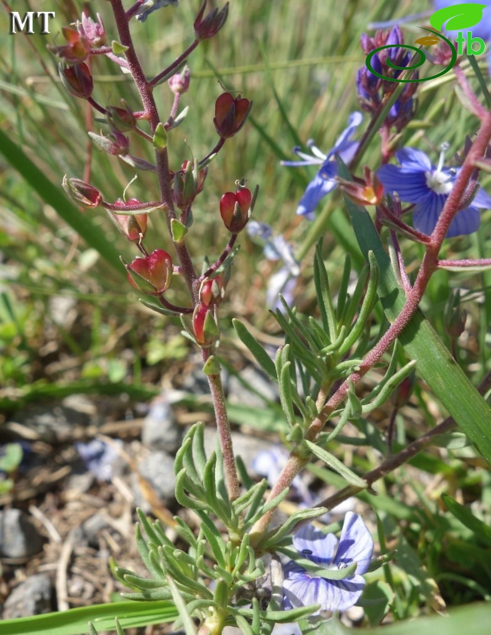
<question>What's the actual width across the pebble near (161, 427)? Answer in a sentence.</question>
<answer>Side to side, the width of the pebble near (161, 427) is about 1.0cm.</answer>
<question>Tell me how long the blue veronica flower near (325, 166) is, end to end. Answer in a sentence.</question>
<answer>In real life, the blue veronica flower near (325, 166) is about 1.6cm long.</answer>
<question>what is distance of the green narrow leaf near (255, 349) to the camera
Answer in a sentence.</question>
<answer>The z-distance from the camera to the green narrow leaf near (255, 349) is 11.3cm.</answer>
